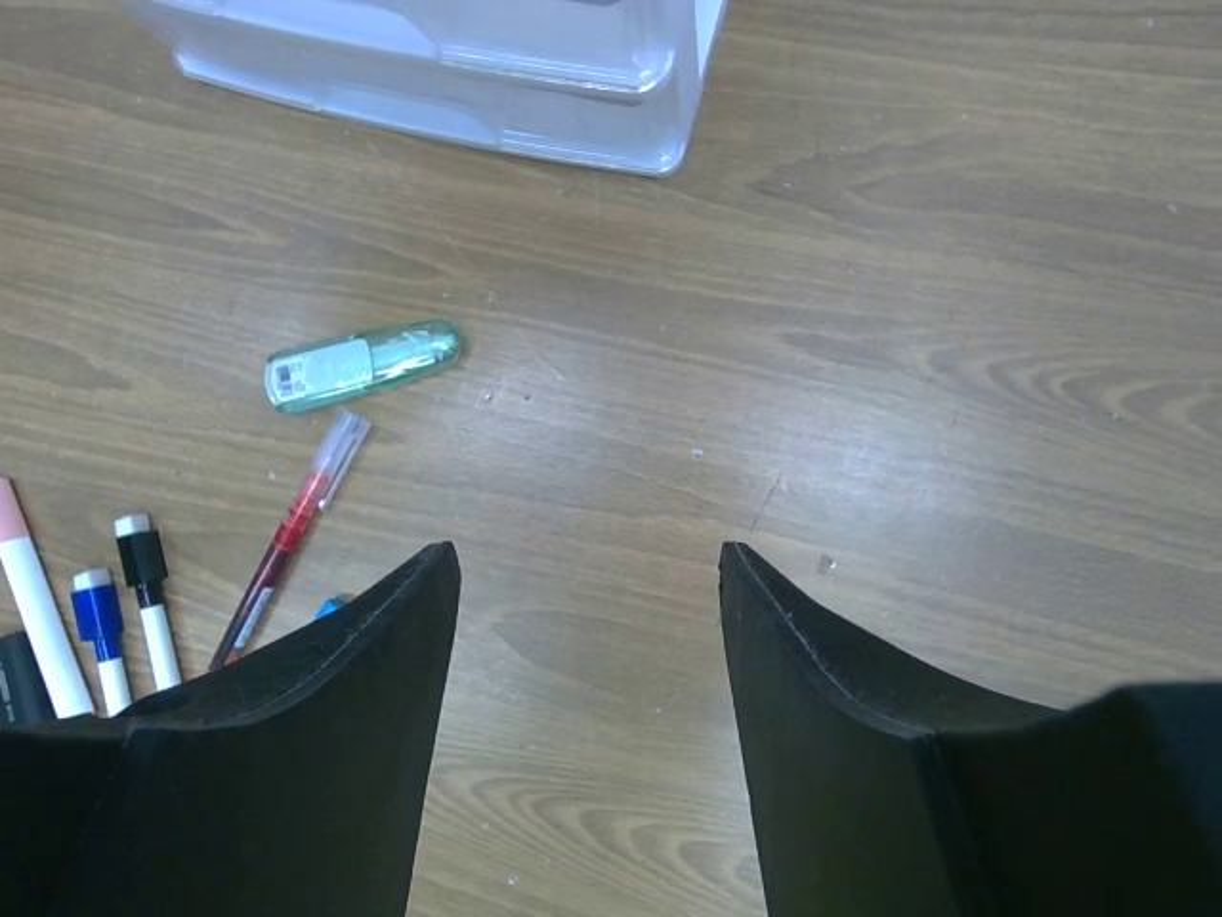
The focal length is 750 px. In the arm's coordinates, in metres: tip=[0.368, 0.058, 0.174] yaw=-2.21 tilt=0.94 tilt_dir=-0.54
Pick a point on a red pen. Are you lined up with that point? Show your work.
Red pen: pixel (350, 430)
Spot straight below the gripper: (657, 536)
Error right in the image ≈ -0.129 m
Error up in the image ≈ 0.046 m
Image right, in the arm's axes = (cos(yaw), sin(yaw)) = (cos(-2.21), sin(-2.21)) = (-0.597, -0.803)
Image up, in the arm's axes = (-sin(yaw), cos(yaw)) = (0.803, -0.597)
Move = error right × image right + error up × image up = -0.129 × (-0.597, -0.803) + 0.046 × (0.803, -0.597) = (0.114, 0.076) m
New position = tip + move = (0.368, 0.058) + (0.114, 0.076) = (0.482, 0.134) m
Distance to move = √(0.114² + 0.076²) = 0.137 m
Lined up (within 0.02 m)? 0.137 ≥ 0.02, so no
